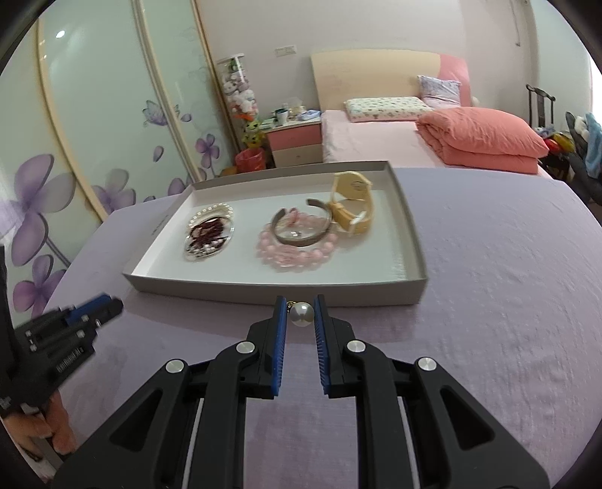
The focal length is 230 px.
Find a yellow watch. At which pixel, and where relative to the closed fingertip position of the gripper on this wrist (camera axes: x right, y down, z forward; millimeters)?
(351,201), offset (65, -92, 161)

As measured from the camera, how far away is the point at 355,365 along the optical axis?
0.225 ft

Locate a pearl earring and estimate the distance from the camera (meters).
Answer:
(301, 314), 0.123 meters

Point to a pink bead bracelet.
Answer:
[297, 256]

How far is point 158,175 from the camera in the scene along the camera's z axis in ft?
3.712

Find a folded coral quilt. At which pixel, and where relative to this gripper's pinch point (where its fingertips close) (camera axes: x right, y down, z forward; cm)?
(485, 137), offset (84.6, -52.9, 59.4)

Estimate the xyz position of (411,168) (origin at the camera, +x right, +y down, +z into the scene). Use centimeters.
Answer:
(18.0, -12.3, 33.4)

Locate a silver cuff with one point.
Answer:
[301,234]

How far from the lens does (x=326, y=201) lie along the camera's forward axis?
30.1cm

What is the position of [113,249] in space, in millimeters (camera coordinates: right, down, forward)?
(-366, 10, 344)

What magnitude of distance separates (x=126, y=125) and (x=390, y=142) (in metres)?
1.453

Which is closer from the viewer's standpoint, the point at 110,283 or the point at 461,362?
the point at 461,362

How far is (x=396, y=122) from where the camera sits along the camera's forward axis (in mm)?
1387

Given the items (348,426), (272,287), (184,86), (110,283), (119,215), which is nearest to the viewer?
(348,426)

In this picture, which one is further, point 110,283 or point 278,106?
point 278,106

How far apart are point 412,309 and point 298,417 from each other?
12.2cm

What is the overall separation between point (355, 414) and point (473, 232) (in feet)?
0.742

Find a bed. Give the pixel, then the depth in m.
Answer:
(376, 147), 1.127 m

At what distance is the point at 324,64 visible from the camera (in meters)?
1.519

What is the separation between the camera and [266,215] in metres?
0.303

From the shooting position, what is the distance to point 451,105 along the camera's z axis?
4.524 feet

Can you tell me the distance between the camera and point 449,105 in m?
1.385

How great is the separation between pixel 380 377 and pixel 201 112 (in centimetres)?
198.1
